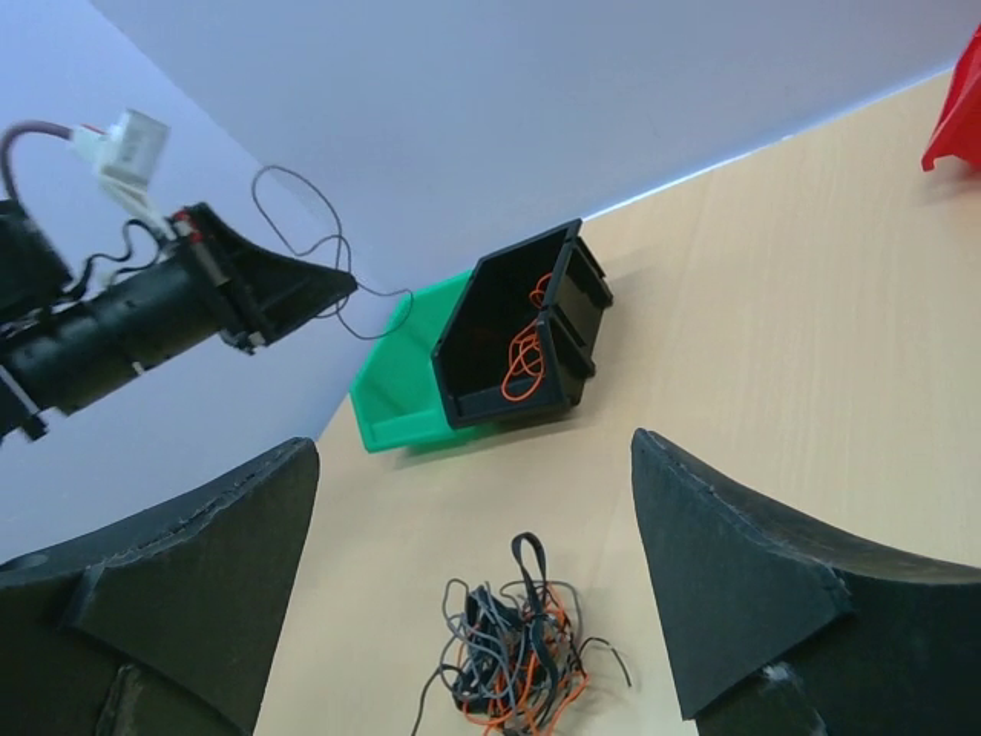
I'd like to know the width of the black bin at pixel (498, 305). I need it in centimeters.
about 17.4 centimeters
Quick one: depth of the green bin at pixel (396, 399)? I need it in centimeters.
about 62.7 centimeters
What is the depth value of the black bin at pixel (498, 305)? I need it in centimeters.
about 60.0 centimeters
